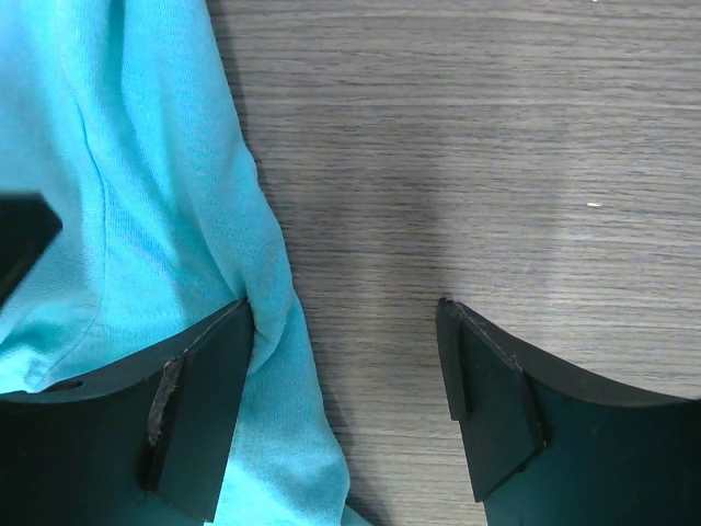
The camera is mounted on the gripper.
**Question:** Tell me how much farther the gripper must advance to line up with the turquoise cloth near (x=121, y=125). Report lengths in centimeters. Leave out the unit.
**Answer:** 3.0

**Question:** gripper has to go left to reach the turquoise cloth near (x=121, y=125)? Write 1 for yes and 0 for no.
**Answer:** 1

